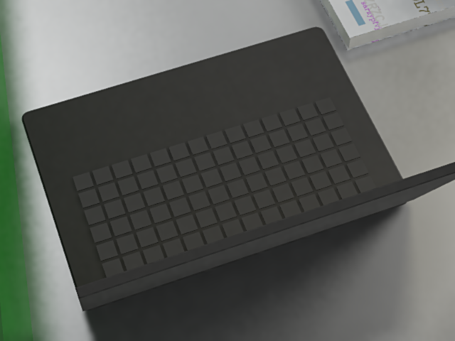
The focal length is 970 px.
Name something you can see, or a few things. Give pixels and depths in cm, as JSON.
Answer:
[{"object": "laptop", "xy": [212, 165], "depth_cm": 91.4}]

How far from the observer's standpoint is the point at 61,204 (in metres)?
0.893

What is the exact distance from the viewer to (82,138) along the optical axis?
92.9 centimetres

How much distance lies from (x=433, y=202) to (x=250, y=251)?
0.659 ft

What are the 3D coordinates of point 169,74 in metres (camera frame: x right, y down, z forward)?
(-0.058, -0.096, 0.969)

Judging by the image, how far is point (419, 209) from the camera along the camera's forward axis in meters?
0.907

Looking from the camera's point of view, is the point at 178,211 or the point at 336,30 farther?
the point at 336,30

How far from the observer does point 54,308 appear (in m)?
0.854

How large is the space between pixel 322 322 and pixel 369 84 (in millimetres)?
263

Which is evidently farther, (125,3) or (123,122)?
(125,3)

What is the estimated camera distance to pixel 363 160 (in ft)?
3.019

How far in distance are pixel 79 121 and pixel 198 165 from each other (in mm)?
127

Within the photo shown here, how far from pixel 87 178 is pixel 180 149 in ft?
0.303

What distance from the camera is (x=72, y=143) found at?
0.926 m

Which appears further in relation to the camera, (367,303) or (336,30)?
(336,30)

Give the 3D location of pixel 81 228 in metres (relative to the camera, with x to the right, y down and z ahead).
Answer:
(-0.133, 0.053, 0.881)

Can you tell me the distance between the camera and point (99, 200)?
2.938ft

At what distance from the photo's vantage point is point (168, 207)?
893 millimetres
